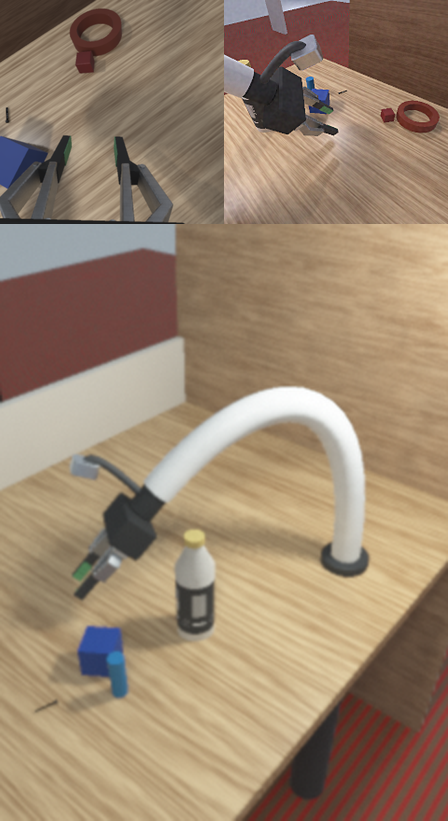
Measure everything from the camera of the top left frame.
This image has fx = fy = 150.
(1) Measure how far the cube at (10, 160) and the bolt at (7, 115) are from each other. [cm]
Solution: That's roughly 12 centimeters.
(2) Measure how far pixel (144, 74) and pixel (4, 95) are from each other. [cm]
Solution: That's roughly 29 centimeters.
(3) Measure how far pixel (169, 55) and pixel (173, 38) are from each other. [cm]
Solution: That's roughly 4 centimeters.
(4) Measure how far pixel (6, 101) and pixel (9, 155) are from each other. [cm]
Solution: That's roughly 15 centimeters.
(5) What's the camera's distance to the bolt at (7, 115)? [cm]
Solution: Depth: 27 centimeters.
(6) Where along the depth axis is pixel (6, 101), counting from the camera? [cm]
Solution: 29 centimeters or so.
